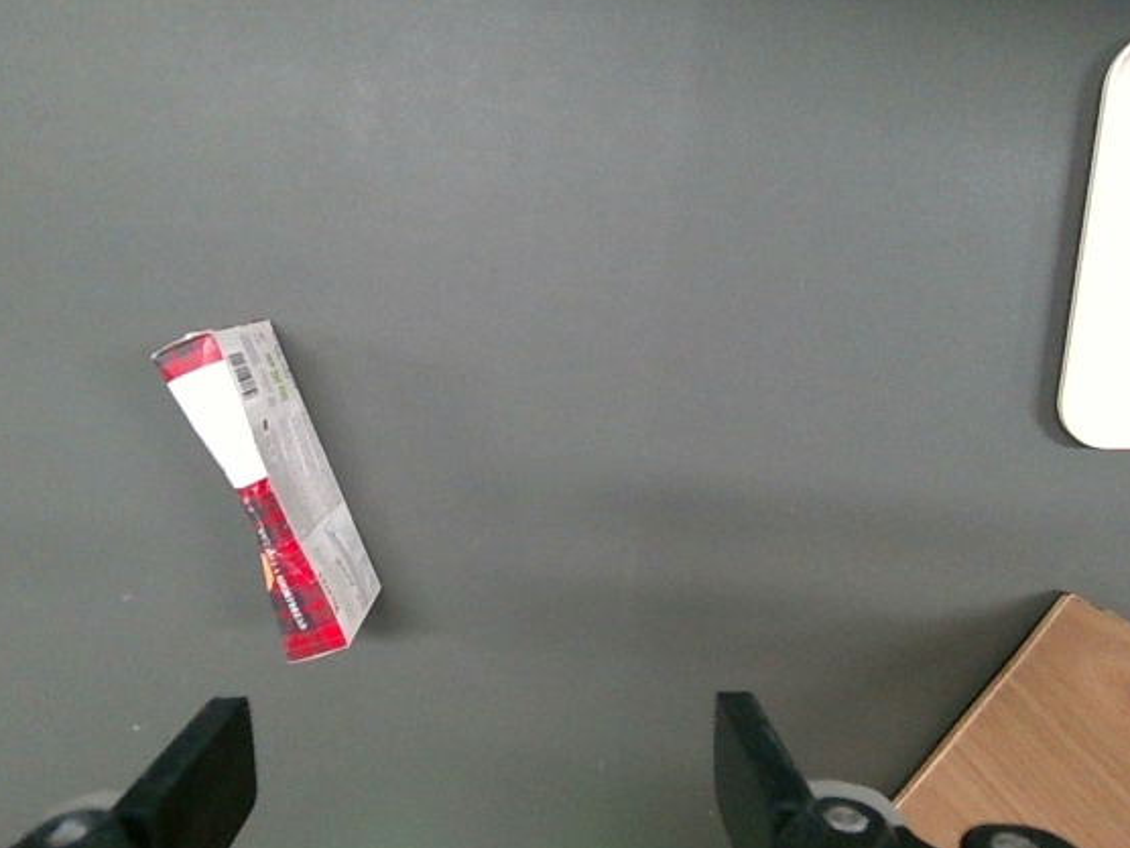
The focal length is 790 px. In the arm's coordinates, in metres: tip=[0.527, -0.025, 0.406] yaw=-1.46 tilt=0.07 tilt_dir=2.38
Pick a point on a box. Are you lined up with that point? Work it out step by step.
Box: at (230, 379)
Going straight down, the gripper lands at: (544, 405)
Gap right in the image ≈ -0.179 m
Gap up in the image ≈ 0.032 m
Image right, in the arm's axes = (cos(yaw), sin(yaw)) = (cos(-1.46), sin(-1.46)) = (0.111, -0.994)
Image up, in the arm's axes = (-sin(yaw), cos(yaw)) = (0.994, 0.111)
Move = gap right × image right + gap up × image up = -0.179 × (0.111, -0.994) + 0.032 × (0.994, 0.111) = (0.012, 0.181) m
Target = tip + move = (0.527, -0.025) + (0.012, 0.181) = (0.539, 0.156) m
Length of the move = √(0.012² + 0.181²) = 0.181 m
Lined up (within 0.02 m)? 0.181 ≥ 0.02, so no
